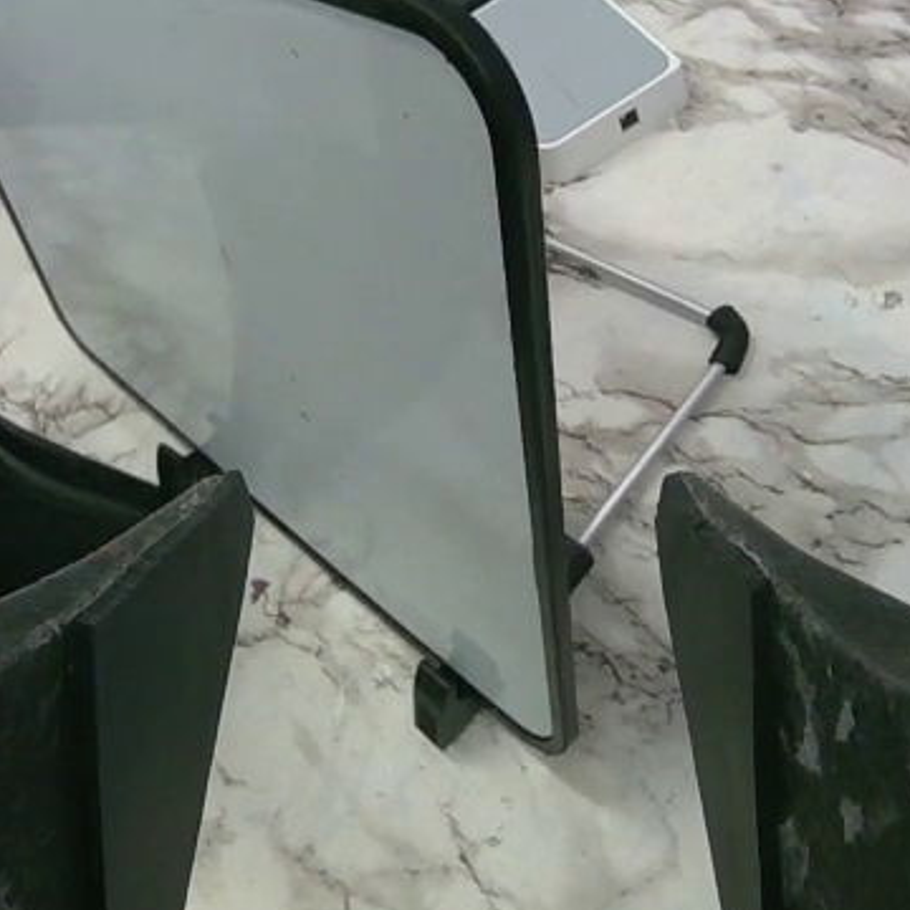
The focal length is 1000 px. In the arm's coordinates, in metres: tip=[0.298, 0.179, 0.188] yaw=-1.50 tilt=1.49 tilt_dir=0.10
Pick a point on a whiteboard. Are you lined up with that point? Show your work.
Whiteboard: at (259, 157)
Where the gripper would land if it went straight down: (657, 766)
Gap right in the image ≈ -0.046 m
Gap up in the image ≈ 0.089 m
Image right, in the arm's axes = (cos(yaw), sin(yaw)) = (cos(-1.50), sin(-1.50)) = (0.071, -0.997)
Image up, in the arm's axes = (-sin(yaw), cos(yaw)) = (0.997, 0.071)
Move = gap right × image right + gap up × image up = -0.046 × (0.071, -0.997) + 0.089 × (0.997, 0.071) = (0.085, 0.052) m
Goal = tip + move = (0.298, 0.179) + (0.085, 0.052) = (0.383, 0.231) m
Distance to move = √(0.085² + 0.052²) = 0.100 m
Lined up (within 0.02 m)? 0.100 ≥ 0.02, so no
